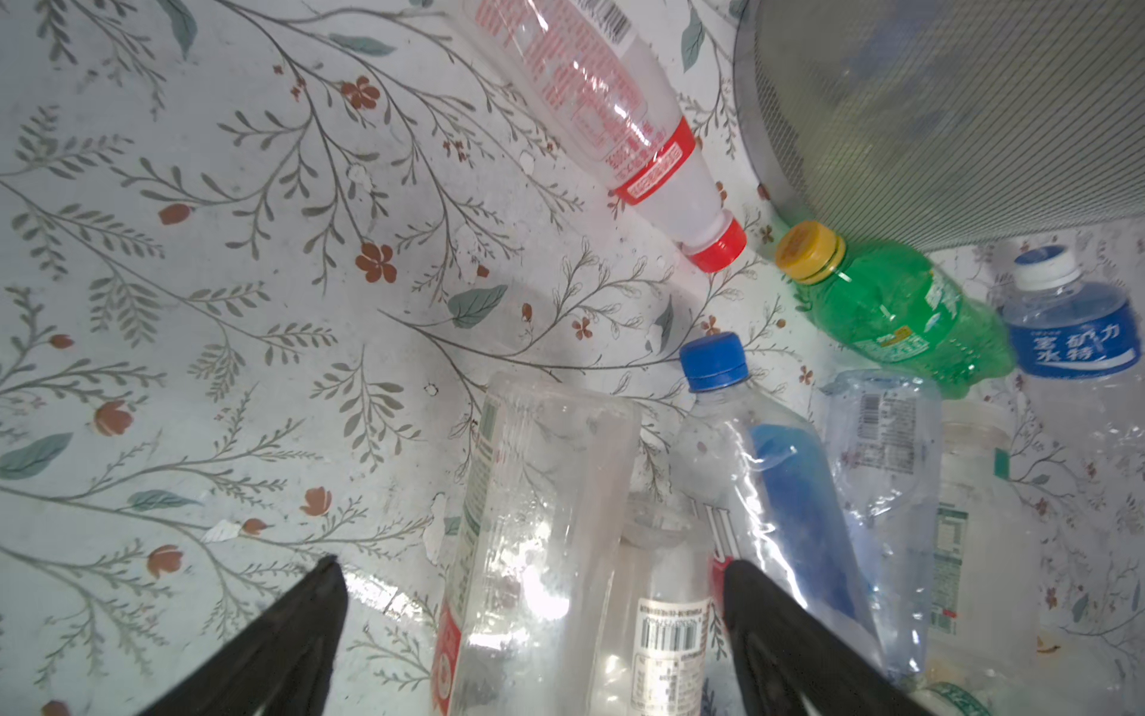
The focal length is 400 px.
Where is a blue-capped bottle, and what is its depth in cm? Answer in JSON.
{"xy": [749, 460], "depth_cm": 18.5}
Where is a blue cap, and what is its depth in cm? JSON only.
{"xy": [713, 361], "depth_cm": 19.6}
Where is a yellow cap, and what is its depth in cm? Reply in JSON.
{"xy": [813, 249], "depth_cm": 22.0}
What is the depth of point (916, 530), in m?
0.222
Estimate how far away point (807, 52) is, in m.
0.213
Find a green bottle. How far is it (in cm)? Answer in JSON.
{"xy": [872, 289], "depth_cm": 22.5}
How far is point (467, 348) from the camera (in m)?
0.199
